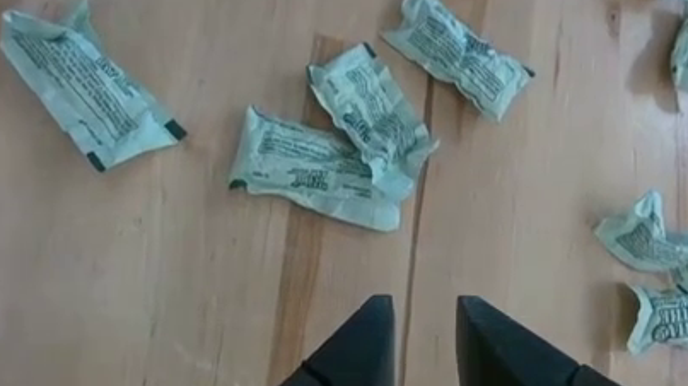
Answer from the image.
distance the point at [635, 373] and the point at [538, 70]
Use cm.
12.6

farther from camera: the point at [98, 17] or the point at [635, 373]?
point at [635, 373]

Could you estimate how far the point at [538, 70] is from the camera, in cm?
22.2

